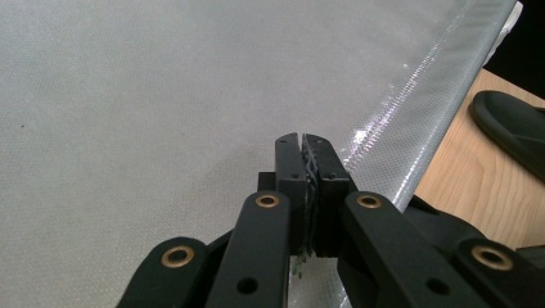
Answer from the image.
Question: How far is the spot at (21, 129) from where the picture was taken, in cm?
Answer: 11.4 cm, roughly.

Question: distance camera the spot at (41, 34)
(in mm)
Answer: It's roughly 138 mm from the lens.

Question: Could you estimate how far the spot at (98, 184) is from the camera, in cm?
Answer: The depth is 10.7 cm.

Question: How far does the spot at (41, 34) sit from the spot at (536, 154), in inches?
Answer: Just about 19.7 in.

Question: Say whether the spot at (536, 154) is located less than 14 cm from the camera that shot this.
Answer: no

